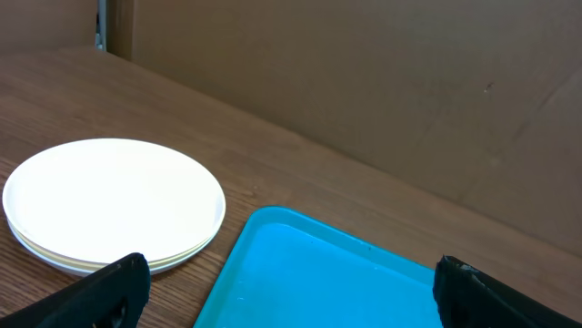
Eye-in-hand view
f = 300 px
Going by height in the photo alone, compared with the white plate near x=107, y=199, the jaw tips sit lower.
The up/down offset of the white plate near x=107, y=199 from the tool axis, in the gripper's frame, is 3.4 inches down.
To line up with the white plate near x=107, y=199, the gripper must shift left.
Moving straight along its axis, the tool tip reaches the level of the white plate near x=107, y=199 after 6.9 inches.
